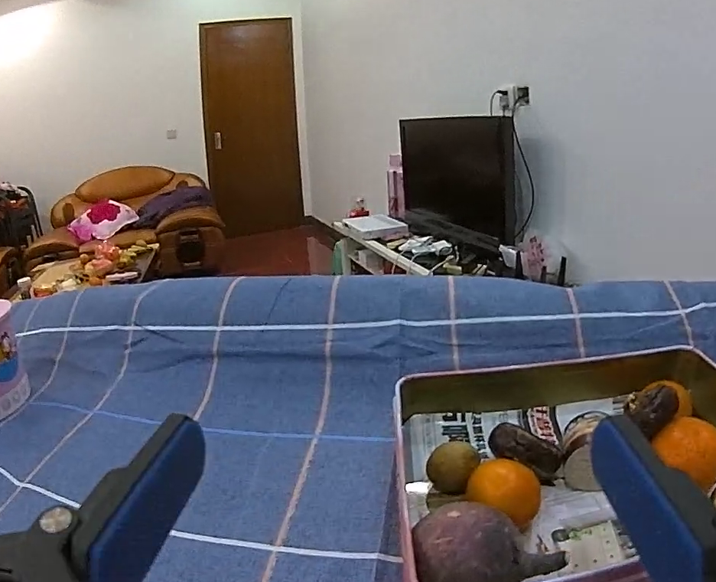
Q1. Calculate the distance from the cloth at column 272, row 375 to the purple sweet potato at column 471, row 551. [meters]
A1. 0.219

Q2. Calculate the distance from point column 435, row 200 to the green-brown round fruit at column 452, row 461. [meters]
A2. 1.806

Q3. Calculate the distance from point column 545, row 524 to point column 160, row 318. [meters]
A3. 0.330

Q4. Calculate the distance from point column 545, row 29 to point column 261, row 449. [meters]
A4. 1.599

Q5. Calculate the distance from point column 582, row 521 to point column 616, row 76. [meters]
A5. 1.336

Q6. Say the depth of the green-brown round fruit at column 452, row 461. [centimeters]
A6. 21.9

